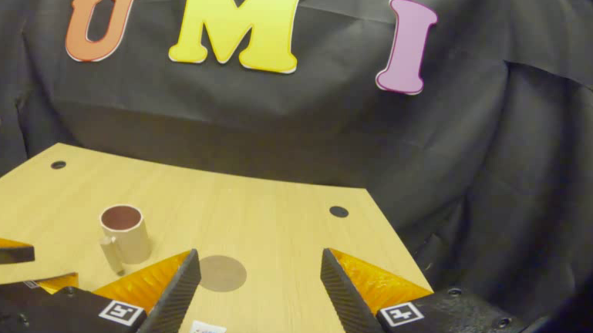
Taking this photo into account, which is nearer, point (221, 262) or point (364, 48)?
point (221, 262)

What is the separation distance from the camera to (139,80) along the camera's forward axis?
530 millimetres

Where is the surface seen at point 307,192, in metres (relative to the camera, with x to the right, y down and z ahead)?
(0.030, 0.078, 0.654)

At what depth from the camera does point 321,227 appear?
1.709ft

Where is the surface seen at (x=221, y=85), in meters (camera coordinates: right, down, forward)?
(-0.185, -0.228, 0.567)

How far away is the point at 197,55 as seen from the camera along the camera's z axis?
524 millimetres

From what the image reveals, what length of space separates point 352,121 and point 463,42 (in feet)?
1.561

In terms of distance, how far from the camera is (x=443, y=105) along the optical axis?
61.7 cm

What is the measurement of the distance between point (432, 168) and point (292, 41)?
0.595m

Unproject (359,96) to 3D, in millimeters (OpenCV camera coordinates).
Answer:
(167, -199, 598)

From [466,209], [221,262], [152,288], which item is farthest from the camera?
[466,209]

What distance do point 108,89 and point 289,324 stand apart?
755 millimetres

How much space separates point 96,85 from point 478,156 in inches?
49.40

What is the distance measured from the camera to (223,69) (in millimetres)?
549

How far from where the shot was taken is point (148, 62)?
1.683 feet

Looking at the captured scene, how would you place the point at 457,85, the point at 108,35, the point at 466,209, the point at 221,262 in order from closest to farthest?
the point at 221,262
the point at 108,35
the point at 457,85
the point at 466,209

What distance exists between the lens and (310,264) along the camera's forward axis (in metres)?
0.415

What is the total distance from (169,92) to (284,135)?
0.336 metres

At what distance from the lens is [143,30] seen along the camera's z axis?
0.469 meters

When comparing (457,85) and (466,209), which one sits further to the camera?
(466,209)

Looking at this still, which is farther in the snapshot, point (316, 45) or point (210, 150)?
point (210, 150)

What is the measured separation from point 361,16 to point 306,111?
32.7cm

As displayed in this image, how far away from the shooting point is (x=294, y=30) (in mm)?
520
